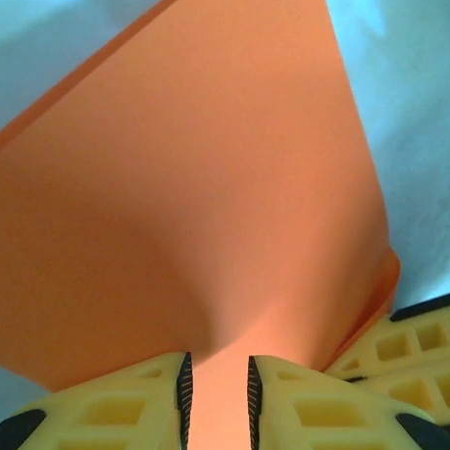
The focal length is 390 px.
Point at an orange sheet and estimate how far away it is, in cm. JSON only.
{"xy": [181, 201], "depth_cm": 8.3}
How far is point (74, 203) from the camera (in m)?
0.070
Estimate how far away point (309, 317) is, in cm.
12.1
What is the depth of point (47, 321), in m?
0.073
